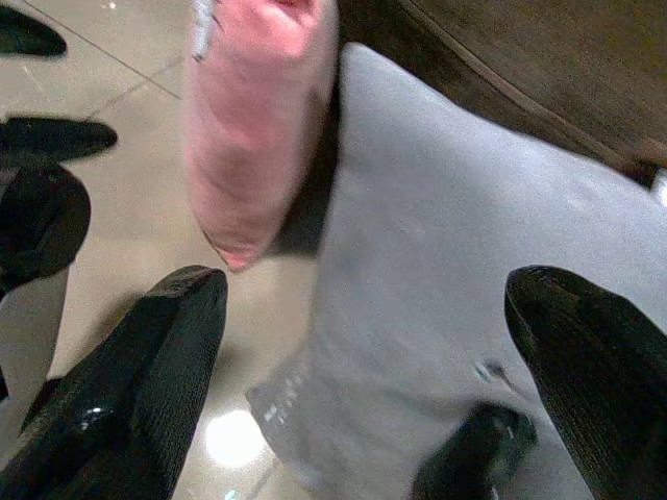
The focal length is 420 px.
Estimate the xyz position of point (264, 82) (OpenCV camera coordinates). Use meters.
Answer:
(-0.052, -0.124, 0.327)

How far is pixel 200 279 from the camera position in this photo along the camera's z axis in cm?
8.8

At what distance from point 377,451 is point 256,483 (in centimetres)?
24.3

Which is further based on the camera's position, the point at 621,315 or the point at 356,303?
the point at 356,303

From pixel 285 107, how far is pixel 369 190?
0.15m

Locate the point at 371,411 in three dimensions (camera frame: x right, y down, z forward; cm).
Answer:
(2.4, 10.2, 25.3)

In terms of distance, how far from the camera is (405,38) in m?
0.30

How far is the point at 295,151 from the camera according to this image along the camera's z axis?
41.1cm

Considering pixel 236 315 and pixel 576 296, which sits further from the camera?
pixel 236 315

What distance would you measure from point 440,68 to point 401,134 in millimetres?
93

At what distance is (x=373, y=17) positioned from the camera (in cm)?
32.7

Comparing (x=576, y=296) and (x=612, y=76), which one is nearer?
(x=576, y=296)

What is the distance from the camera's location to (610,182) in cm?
18.6

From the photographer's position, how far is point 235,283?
55.0cm

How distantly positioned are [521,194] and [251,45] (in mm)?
220

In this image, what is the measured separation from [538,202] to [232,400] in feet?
1.35

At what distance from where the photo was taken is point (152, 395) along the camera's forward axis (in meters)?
0.06

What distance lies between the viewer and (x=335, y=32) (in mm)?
320

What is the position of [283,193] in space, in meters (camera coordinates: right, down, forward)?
(-0.052, -0.055, 0.465)

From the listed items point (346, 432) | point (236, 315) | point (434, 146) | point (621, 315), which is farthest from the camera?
point (236, 315)

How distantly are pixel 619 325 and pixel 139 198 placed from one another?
63.4 cm

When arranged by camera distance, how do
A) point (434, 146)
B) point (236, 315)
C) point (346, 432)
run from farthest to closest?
1. point (236, 315)
2. point (346, 432)
3. point (434, 146)

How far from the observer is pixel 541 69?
0.24m
